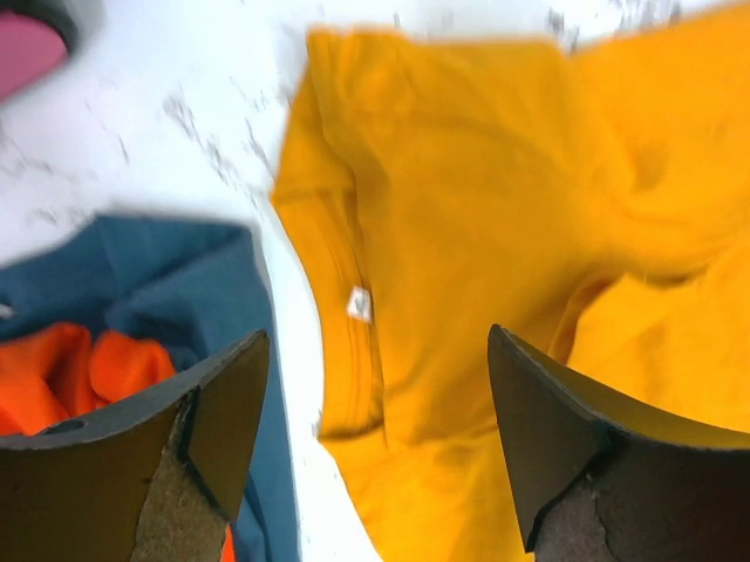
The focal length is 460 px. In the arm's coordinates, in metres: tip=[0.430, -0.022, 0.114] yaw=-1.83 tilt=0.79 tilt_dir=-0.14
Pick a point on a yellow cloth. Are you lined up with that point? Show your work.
Yellow cloth: at (483, 184)
Where the gripper would land, going straight down: (399, 302)
Error right in the picture ≈ 0.041 m
Error up in the picture ≈ 0.059 m
Picture right, in the arm's axes = (cos(yaw), sin(yaw)) = (cos(-1.83), sin(-1.83)) = (-0.256, -0.967)
Picture up, in the arm's axes = (-sin(yaw), cos(yaw)) = (0.967, -0.256)
Move = error right × picture right + error up × picture up = 0.041 × (-0.256, -0.967) + 0.059 × (0.967, -0.256) = (0.047, -0.055) m
New position = tip + move = (0.430, -0.022) + (0.047, -0.055) = (0.477, -0.077) m
Length of the move = √(0.047² + (-0.055)²) = 0.072 m
Lined up (within 0.02 m)? 0.072 ≥ 0.02, so no
